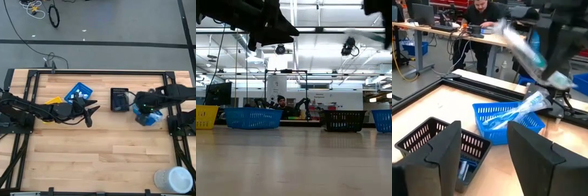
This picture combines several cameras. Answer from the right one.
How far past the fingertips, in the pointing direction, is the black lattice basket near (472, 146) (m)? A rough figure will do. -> 0.22
